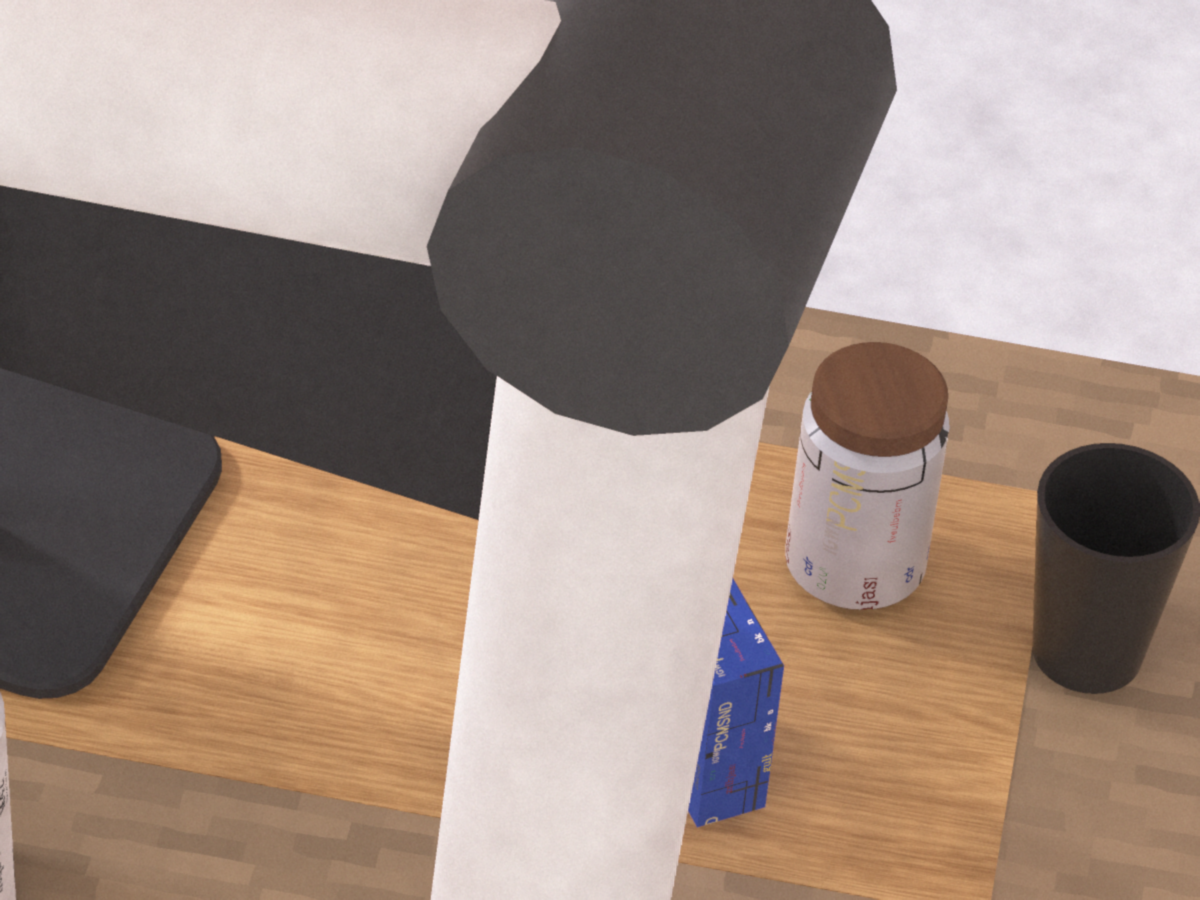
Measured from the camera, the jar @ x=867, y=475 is one hundred eighty-five centimetres away.
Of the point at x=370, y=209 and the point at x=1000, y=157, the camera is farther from the point at x=1000, y=157.
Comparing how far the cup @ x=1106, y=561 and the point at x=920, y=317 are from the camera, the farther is the point at x=920, y=317.
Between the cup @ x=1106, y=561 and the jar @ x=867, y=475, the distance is eleven centimetres.
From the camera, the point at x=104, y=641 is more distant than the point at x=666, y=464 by seventy-two centimetres.
